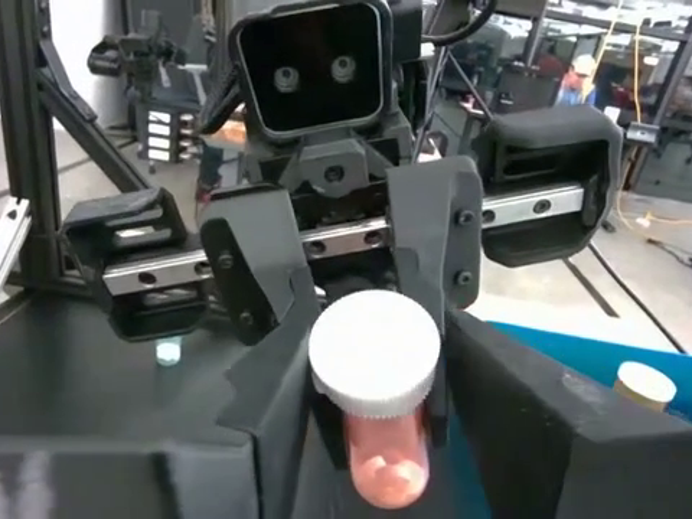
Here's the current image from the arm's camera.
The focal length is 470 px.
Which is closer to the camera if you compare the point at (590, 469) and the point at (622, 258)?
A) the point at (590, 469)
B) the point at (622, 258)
A
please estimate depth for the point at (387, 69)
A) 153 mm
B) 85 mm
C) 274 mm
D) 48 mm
A
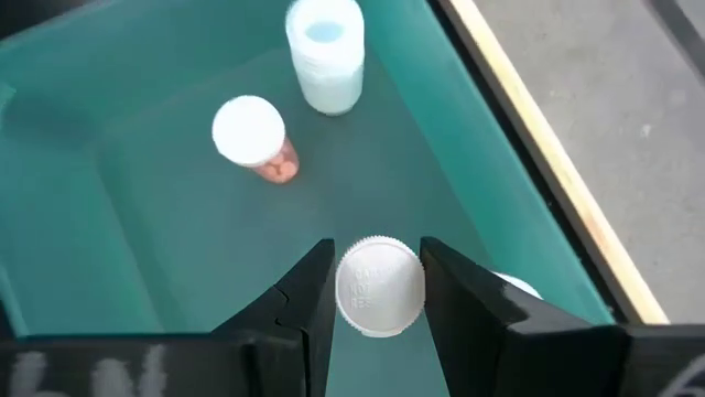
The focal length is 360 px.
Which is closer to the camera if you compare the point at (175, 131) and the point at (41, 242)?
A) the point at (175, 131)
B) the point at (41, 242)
B
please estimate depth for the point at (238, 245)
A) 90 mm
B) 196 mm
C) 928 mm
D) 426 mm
B
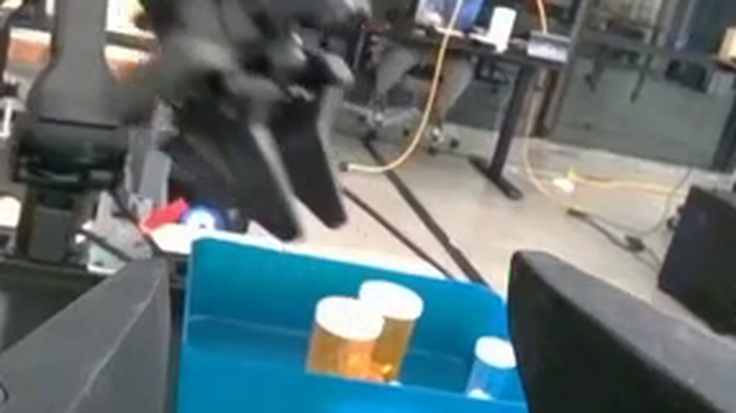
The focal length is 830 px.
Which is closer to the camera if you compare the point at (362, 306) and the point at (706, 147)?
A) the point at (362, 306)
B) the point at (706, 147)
A
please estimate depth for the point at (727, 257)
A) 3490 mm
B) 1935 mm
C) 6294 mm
A
